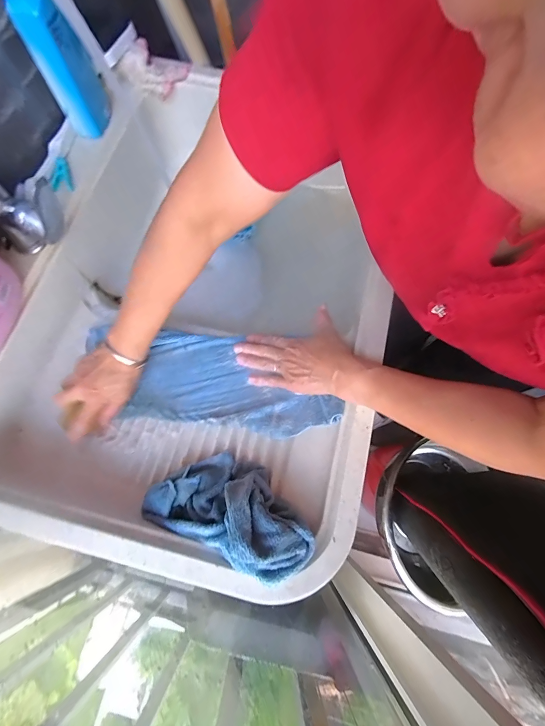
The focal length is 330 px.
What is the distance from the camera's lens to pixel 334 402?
445 millimetres

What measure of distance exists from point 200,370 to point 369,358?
0.797 ft

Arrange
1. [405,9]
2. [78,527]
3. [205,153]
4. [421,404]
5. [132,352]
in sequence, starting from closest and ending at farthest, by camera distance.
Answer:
[405,9], [205,153], [421,404], [78,527], [132,352]

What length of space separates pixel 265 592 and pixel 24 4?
742mm

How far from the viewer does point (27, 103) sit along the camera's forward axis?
48.0 cm

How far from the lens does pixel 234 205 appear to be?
300 millimetres

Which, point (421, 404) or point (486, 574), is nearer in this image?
point (421, 404)

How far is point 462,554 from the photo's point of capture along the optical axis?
529 mm

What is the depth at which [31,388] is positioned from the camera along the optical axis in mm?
513

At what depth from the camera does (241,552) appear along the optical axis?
1.101 ft

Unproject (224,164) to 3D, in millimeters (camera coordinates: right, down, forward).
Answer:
(-40, -165, 274)

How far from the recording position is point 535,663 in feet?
1.15

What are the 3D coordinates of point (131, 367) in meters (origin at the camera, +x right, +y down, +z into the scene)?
(-0.194, 0.007, 0.455)

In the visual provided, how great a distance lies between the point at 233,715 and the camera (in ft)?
1.76

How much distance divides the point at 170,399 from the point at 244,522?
0.21m

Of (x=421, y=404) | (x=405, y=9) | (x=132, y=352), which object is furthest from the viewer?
(x=132, y=352)

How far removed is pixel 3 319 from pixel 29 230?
0.12 metres

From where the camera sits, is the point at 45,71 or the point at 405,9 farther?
the point at 45,71

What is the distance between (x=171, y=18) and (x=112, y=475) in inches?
31.35

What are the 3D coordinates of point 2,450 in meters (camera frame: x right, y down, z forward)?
(-0.373, 0.121, 0.456)

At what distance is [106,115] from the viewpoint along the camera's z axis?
1.858 feet

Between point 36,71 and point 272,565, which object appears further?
point 36,71

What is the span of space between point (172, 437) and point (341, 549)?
0.861 ft
